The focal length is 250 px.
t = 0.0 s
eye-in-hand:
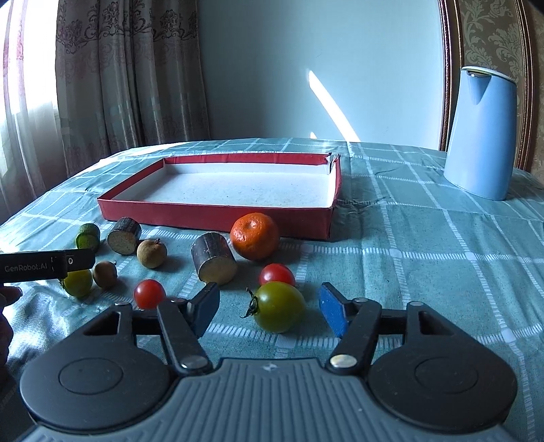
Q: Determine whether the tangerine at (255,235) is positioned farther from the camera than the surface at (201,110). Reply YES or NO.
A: NO.
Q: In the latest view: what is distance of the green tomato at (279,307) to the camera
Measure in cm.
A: 15.3
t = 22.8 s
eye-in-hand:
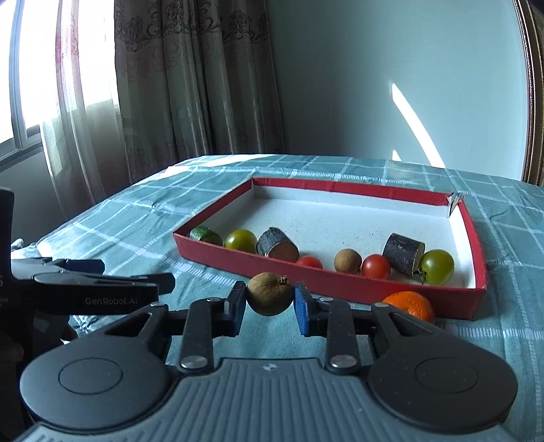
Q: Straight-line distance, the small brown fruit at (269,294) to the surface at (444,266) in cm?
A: 16.6
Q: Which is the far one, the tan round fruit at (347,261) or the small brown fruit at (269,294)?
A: tan round fruit
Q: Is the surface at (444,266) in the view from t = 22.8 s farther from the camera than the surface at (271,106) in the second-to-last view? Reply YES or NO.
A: NO.
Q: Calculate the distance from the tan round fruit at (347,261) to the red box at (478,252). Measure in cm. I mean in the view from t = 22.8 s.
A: 13.5
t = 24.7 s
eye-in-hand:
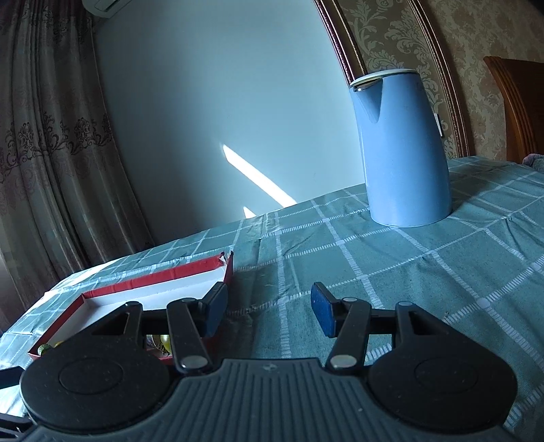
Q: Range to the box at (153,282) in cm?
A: 36.9
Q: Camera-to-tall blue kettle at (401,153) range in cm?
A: 30.7
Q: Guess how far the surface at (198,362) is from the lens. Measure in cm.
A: 5.5
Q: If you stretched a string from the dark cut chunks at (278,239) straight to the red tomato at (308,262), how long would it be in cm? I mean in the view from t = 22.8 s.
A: 3.7
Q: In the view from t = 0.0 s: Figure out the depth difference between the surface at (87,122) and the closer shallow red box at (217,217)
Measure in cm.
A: 54.4
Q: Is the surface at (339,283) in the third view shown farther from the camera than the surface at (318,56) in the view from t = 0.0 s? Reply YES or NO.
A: NO.
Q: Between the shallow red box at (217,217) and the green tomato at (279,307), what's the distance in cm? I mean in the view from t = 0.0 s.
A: 13.8
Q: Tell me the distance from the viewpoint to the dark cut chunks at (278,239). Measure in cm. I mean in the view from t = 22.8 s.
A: 23.7
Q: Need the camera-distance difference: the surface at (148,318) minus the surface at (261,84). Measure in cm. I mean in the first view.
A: -104.1
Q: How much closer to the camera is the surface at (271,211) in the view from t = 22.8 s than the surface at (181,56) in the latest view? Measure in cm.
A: 60.2
